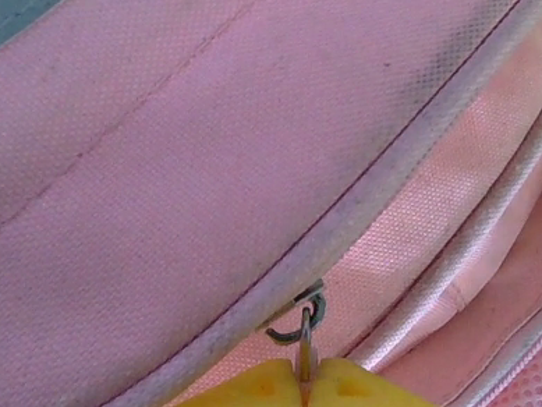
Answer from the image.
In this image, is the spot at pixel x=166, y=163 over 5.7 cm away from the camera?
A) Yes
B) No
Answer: A
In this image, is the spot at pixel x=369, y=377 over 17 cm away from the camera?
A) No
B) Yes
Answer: A
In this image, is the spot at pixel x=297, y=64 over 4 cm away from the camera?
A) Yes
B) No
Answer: A
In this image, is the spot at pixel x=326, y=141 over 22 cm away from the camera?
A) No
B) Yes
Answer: A
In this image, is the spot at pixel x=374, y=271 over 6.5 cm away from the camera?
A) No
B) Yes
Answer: B
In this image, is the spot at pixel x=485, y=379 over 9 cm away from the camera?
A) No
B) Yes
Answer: B
